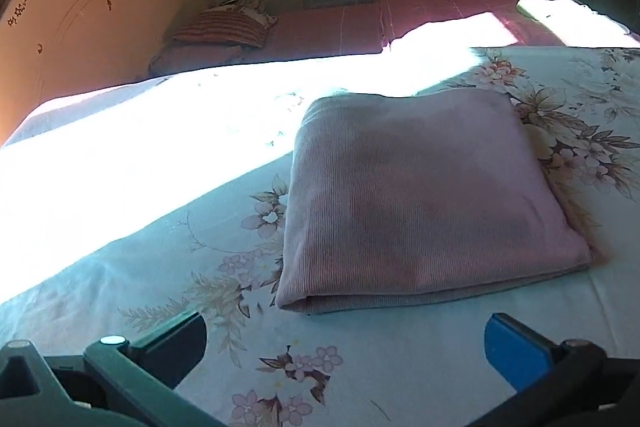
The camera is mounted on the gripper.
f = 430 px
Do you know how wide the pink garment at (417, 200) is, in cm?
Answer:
I'd estimate 22.0 centimeters.
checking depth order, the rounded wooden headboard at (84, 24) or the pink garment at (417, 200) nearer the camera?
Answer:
The pink garment is the nearer one.
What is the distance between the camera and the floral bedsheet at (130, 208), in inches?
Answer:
Maybe 17.9 inches.
